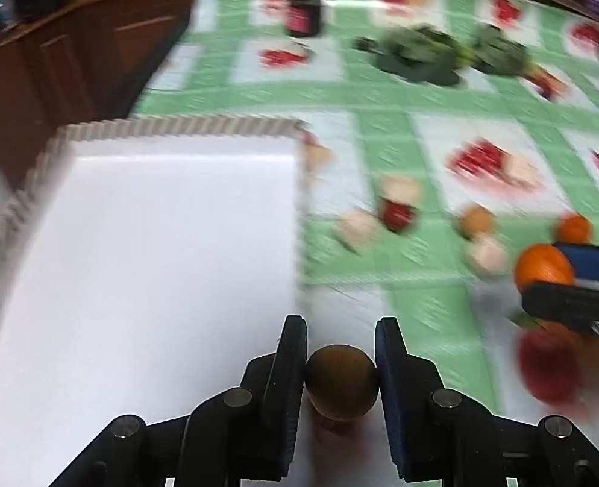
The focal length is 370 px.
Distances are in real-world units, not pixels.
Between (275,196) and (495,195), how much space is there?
0.611ft

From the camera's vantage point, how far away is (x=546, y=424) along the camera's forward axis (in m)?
0.06

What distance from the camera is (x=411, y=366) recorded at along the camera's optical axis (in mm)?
92

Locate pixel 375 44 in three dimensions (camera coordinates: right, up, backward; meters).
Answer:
(0.099, 0.273, -0.451)

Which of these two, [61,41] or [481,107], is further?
[61,41]

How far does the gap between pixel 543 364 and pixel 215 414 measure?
0.22 m

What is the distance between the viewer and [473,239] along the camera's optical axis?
0.25m

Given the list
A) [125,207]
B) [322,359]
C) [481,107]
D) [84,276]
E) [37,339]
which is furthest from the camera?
[481,107]

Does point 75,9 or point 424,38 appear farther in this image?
point 75,9

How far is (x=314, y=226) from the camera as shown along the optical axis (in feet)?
0.89

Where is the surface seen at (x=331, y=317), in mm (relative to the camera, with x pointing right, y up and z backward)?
(19, -45, -225)

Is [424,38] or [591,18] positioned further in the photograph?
[591,18]

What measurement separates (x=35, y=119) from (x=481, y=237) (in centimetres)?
156.5

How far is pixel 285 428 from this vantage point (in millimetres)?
74

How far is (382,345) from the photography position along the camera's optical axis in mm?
105

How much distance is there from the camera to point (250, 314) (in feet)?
0.73

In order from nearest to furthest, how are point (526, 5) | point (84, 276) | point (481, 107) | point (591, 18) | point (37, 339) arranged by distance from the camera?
1. point (37, 339)
2. point (84, 276)
3. point (481, 107)
4. point (526, 5)
5. point (591, 18)

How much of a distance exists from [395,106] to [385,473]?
340 mm

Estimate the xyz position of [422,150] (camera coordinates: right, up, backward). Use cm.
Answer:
(11.2, 8.6, -32.1)

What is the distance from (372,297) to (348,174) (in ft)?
0.38

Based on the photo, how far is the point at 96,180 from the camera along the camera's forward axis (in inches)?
11.47

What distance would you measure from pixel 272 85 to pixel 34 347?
351 millimetres

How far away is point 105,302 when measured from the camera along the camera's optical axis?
0.735ft
